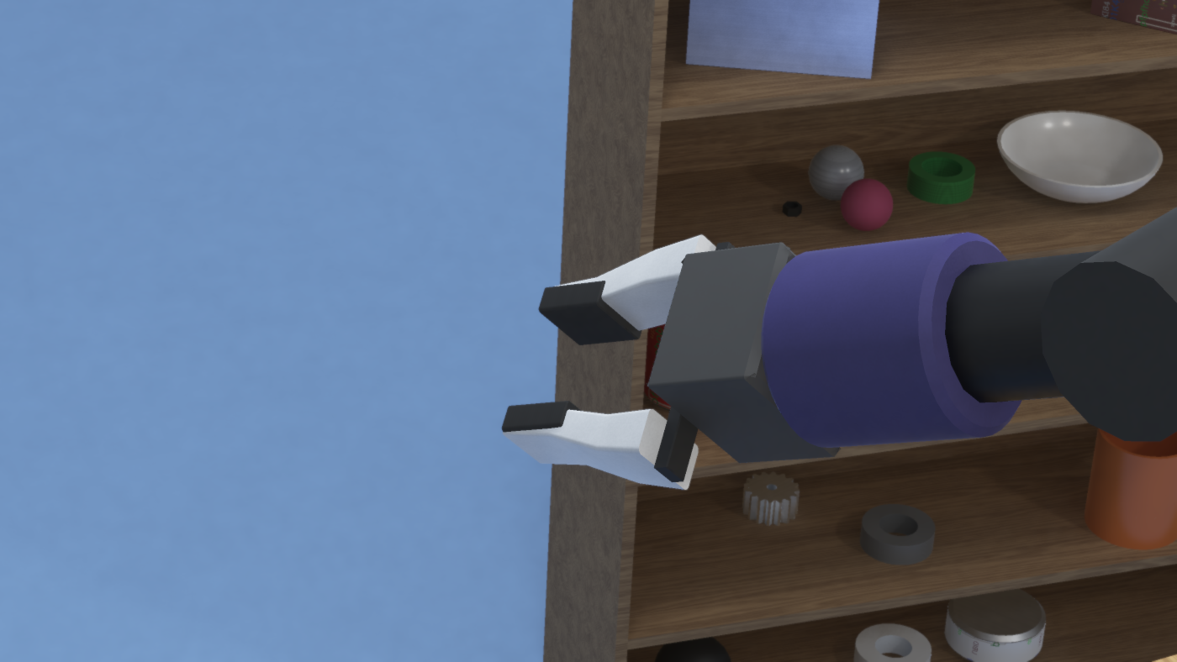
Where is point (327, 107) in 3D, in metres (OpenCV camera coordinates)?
(-0.302, -0.259, 3.419)

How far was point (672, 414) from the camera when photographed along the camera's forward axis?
1002mm

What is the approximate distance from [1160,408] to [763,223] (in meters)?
1.381

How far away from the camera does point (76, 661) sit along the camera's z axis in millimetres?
2517

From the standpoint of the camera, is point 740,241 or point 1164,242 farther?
point 740,241

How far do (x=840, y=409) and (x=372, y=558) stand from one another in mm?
1749

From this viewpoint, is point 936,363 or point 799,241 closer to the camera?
point 936,363

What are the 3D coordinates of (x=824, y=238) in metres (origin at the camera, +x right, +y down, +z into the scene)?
(0.179, -0.070, 2.235)

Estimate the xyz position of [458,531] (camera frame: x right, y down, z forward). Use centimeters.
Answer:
(-11.9, 18.4, 270.6)

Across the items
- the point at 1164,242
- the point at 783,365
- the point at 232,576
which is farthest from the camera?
the point at 232,576

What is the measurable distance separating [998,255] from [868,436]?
7.2 centimetres

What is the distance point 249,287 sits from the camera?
3063 mm

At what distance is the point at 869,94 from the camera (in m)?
2.112

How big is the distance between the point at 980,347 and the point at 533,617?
170.7 centimetres

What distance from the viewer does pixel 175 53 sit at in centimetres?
352.3

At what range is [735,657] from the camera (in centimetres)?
254.6

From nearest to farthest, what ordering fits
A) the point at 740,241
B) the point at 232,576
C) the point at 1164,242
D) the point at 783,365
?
the point at 1164,242
the point at 783,365
the point at 740,241
the point at 232,576

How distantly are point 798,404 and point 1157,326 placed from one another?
13.7 cm

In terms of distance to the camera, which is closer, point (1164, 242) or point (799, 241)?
point (1164, 242)

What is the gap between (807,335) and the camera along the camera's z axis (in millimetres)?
946

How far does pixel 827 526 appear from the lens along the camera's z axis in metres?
2.451

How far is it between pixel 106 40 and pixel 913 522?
4.875 feet

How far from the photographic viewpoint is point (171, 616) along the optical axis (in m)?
2.578
